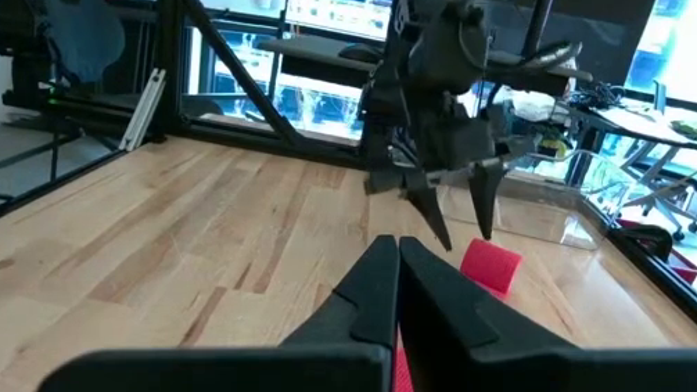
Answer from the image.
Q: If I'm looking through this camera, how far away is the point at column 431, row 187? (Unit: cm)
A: 45.0 cm.
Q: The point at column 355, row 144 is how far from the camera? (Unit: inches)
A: 32.4 in.
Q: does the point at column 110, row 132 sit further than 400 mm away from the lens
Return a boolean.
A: True
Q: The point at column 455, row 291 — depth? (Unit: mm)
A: 75 mm.
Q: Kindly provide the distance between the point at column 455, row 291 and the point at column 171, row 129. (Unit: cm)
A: 77.8 cm.
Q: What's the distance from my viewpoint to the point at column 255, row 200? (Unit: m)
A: 0.584 m.
